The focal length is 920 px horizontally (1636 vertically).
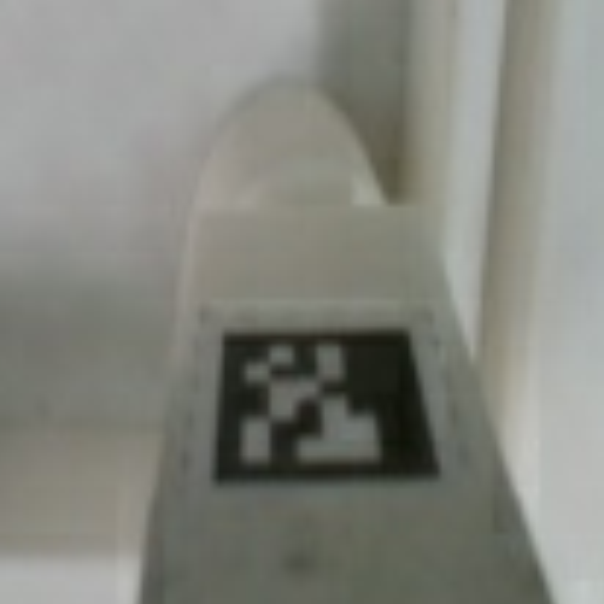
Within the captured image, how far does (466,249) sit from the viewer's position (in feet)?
0.455

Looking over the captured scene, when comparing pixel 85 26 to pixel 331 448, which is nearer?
pixel 331 448

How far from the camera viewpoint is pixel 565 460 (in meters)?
0.146

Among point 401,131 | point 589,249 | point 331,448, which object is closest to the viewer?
point 331,448

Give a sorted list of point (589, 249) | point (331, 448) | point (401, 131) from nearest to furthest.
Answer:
point (331, 448)
point (589, 249)
point (401, 131)

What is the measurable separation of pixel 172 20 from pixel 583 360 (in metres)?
0.071

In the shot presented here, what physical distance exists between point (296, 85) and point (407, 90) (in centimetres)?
1.9

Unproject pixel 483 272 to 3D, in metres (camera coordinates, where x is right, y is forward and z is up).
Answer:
(0.028, 0.142, 0.003)

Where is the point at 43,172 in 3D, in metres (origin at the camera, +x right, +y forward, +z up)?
(-0.042, 0.149, 0.012)

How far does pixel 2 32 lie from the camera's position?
144mm

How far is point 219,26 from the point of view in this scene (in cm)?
15.0

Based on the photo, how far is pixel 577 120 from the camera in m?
0.135

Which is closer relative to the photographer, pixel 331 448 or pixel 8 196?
pixel 331 448

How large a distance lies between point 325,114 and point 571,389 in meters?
0.045

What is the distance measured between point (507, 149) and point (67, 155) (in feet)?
0.229

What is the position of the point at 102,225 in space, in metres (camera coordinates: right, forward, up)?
(-0.033, 0.153, 0.007)

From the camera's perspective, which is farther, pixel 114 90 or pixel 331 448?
pixel 114 90

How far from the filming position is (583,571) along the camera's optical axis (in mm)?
150

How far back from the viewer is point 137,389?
0.523 ft

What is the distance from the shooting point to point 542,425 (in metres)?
0.144

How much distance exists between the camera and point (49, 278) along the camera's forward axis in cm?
15.3

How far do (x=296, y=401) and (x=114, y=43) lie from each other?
7.8cm
